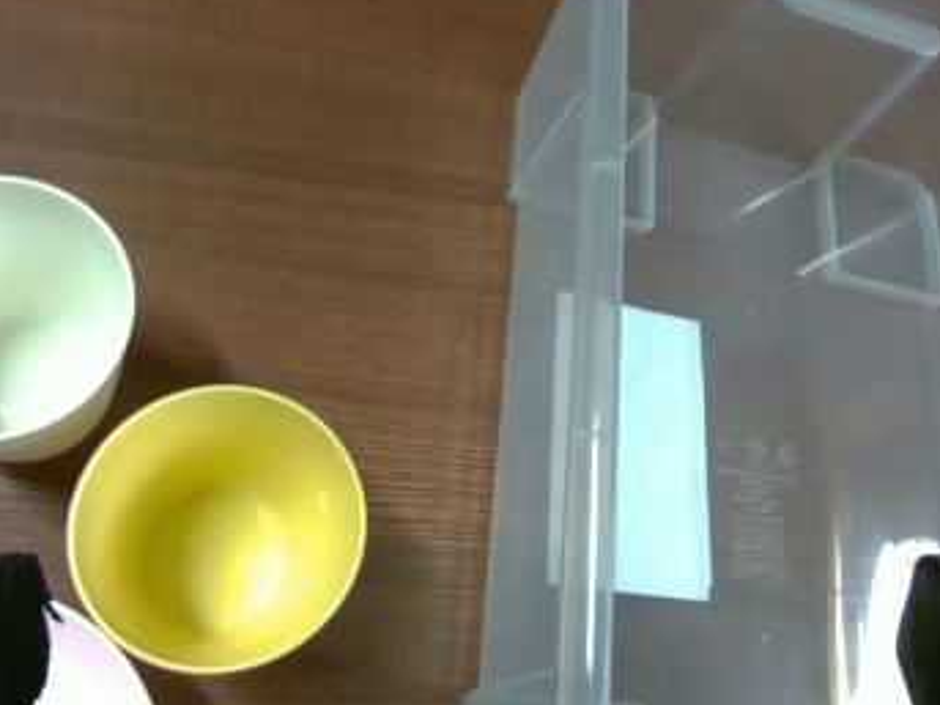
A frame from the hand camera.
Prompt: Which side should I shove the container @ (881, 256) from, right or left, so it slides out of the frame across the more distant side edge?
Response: right

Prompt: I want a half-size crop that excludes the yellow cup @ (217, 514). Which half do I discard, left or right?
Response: left

